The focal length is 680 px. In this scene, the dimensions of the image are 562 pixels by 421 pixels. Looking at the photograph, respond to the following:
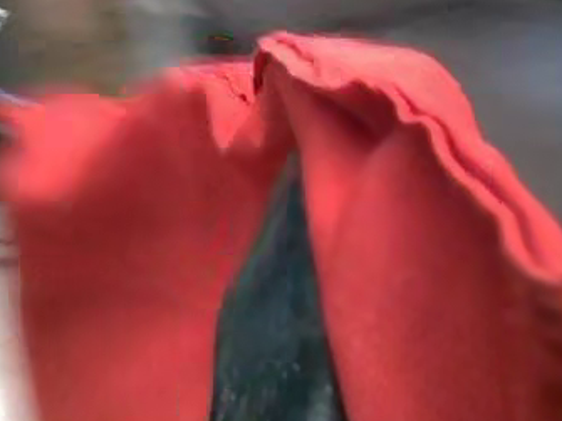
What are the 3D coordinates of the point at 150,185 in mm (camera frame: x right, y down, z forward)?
(-24, -5, 128)

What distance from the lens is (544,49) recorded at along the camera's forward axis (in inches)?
33.76

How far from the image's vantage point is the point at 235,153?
105 millimetres

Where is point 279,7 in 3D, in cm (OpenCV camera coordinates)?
(-0.2, -26.8, 88.4)

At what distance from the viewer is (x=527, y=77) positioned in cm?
81.8

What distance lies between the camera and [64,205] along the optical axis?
0.134 m

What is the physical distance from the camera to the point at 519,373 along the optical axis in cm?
7.5

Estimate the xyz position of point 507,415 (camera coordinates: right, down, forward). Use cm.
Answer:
(2.5, 2.2, 7.5)

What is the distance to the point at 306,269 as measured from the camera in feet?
0.237

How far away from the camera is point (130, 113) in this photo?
13.0cm

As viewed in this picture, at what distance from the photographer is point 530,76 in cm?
82.0

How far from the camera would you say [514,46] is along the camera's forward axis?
0.866m
